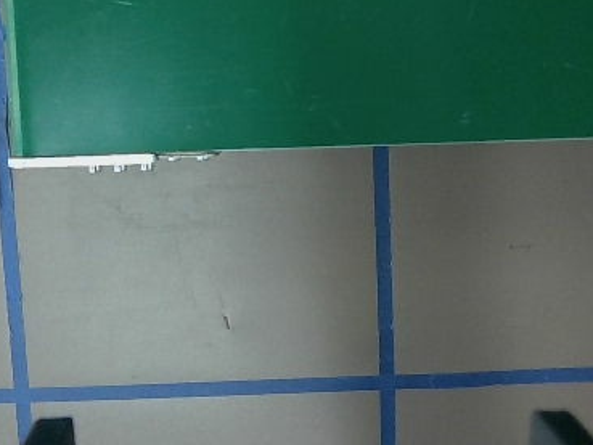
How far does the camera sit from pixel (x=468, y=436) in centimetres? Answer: Roughly 50.9 cm.
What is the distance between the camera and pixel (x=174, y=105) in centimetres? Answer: Roughly 39.2 cm.
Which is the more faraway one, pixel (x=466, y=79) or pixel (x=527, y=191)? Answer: Pixel (x=527, y=191).
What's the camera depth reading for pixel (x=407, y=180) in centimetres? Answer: Roughly 47.6 cm.
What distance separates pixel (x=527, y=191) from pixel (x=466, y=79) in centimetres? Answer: Roughly 11.4 cm.
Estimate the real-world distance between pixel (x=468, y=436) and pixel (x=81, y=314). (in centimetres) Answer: Roughly 26.5 cm.
